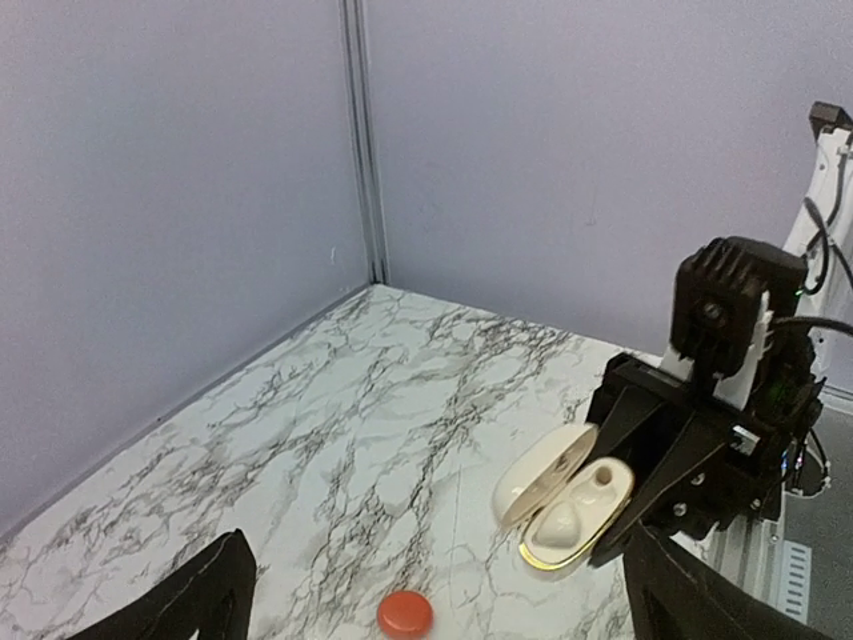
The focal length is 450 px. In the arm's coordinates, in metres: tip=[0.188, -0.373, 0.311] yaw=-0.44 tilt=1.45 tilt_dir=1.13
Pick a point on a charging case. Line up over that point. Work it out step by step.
Charging case: at (564, 500)
Going straight down, the gripper lands: below the image
Gap right in the image ~ 0.044 m
Gap up in the image ~ 0.046 m
Image right, in the arm's axes = (cos(yaw), sin(yaw)) = (cos(-0.44), sin(-0.44)) = (0.905, -0.426)
Image up, in the arm's axes = (-sin(yaw), cos(yaw)) = (0.426, 0.905)
Move = gap right * image right + gap up * image up = 0.044 * (0.905, -0.426) + 0.046 * (0.426, 0.905) = (0.059, 0.023) m
New position = tip + move = (0.188, -0.373) + (0.059, 0.023) = (0.247, -0.350) m
Distance to move = sqrt(0.059**2 + 0.023**2) = 0.063 m
Already lined up (within 0.02 m)? 0.063 >= 0.02, so no
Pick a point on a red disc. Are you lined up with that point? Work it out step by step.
Red disc: at (404, 616)
Going straight down, the gripper lands: below the image
Gap right in the image ~ -0.042 m
Gap up in the image ~ 0.103 m
Image right, in the arm's axes = (cos(yaw), sin(yaw)) = (cos(-0.44), sin(-0.44)) = (0.905, -0.426)
Image up, in the arm's axes = (-sin(yaw), cos(yaw)) = (0.426, 0.905)
Move = gap right * image right + gap up * image up = -0.042 * (0.905, -0.426) + 0.103 * (0.426, 0.905) = (0.006, 0.111) m
New position = tip + move = (0.188, -0.373) + (0.006, 0.111) = (0.194, -0.262) m
Distance to move = sqrt(0.006**2 + 0.111**2) = 0.111 m
Lined up (within 0.02 m)? 0.111 >= 0.02, so no
